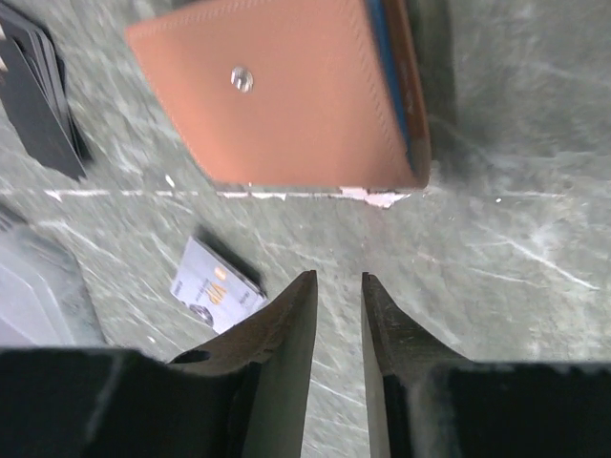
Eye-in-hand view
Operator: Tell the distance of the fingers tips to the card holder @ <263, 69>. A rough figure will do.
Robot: 8 cm.
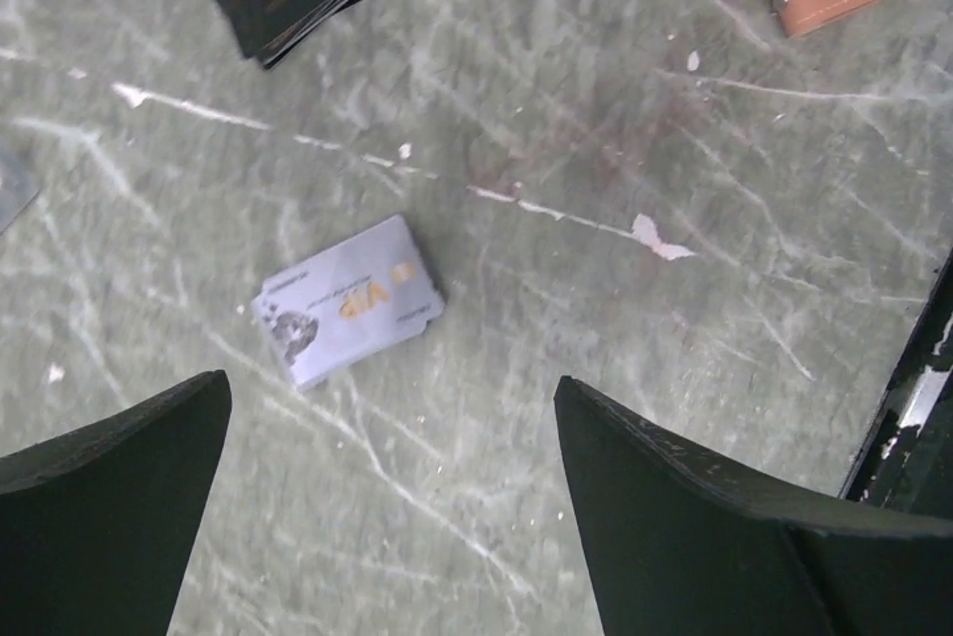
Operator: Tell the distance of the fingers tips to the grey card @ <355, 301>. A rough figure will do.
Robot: 15 cm.
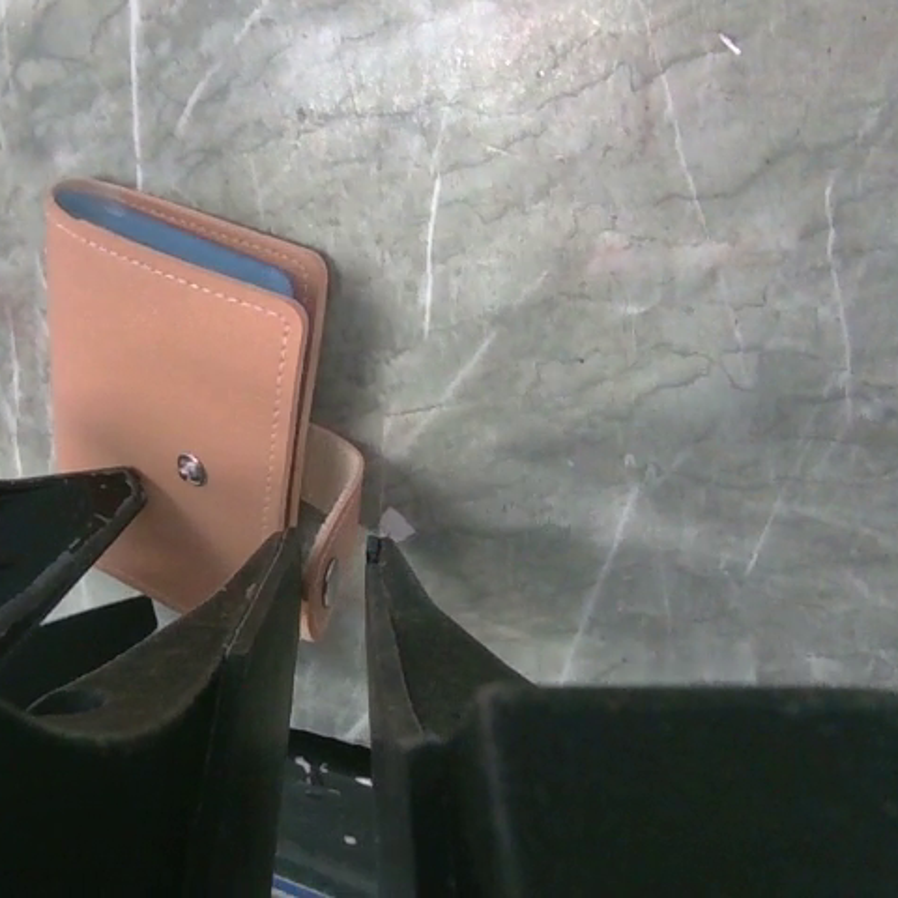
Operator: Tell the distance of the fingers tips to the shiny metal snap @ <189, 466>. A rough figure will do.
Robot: 6 cm.
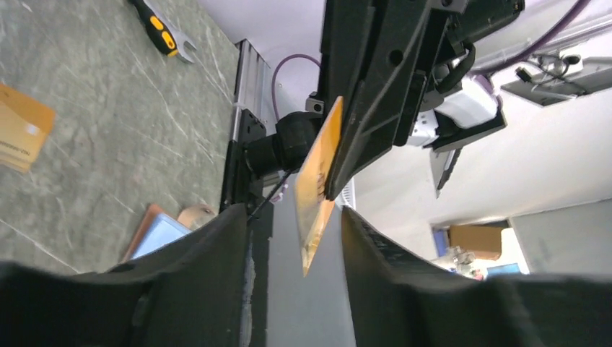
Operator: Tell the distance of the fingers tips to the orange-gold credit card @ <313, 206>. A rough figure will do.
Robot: 1 cm.
